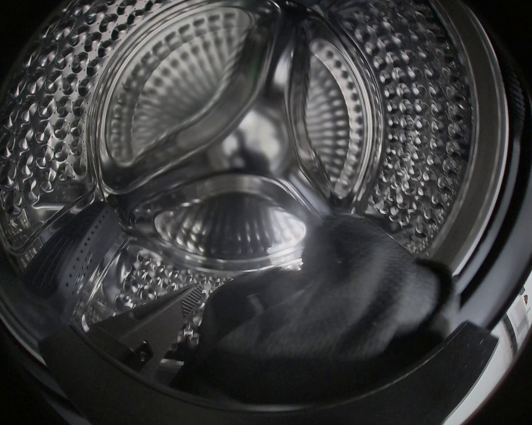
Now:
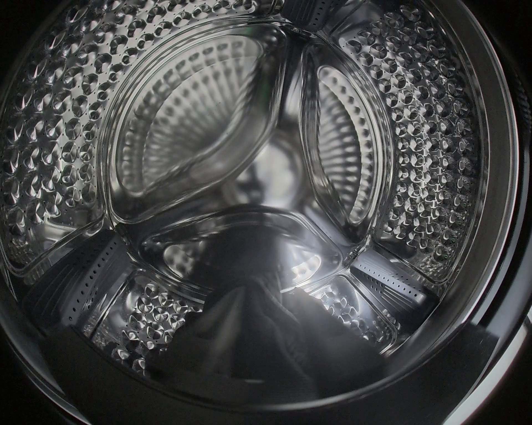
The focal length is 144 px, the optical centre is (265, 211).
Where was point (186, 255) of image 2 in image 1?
[175, 222]
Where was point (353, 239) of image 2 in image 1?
[338, 211]
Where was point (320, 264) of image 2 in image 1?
[305, 232]
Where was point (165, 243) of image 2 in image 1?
[154, 211]
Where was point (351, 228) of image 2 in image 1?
[336, 200]
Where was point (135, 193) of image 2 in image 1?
[124, 163]
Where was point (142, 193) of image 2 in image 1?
[131, 163]
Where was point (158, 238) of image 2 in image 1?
[147, 206]
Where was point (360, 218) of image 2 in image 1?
[346, 191]
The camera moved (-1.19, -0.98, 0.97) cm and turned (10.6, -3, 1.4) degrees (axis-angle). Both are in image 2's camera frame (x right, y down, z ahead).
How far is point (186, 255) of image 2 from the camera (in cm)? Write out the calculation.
Match in image 1: (175, 222)
Lens distortion: too large to triangulate
Estimated depth ~ 22.8 cm
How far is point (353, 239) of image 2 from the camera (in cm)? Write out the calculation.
Match in image 1: (338, 211)
Lens distortion: too large to triangulate
Estimated depth ~ 26.5 cm
